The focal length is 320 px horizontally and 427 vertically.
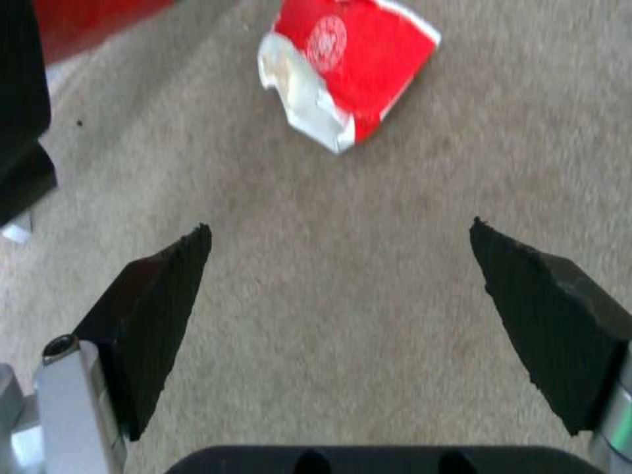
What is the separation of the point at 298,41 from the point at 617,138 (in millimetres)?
236

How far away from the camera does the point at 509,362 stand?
0.209m

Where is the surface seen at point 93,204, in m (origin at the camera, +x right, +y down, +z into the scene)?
(-0.289, -0.031, 0.410)

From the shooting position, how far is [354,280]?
25.9cm

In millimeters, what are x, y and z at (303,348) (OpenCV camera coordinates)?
(-12, 71, 268)

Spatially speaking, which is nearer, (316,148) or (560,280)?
(560,280)

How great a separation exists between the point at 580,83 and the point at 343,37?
169 mm

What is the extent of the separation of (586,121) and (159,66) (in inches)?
16.60

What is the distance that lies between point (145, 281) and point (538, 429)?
0.231 m

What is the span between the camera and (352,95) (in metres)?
0.245

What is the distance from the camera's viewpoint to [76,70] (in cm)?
46.3

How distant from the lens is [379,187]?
0.261 meters

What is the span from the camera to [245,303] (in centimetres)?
29.8

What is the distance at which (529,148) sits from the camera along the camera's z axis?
0.221 metres

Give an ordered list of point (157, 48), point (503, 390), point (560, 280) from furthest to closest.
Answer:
point (157, 48)
point (503, 390)
point (560, 280)

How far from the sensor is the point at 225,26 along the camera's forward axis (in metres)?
0.351

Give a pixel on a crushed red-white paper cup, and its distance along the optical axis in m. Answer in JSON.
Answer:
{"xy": [346, 66], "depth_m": 0.253}

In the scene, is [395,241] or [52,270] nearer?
[395,241]
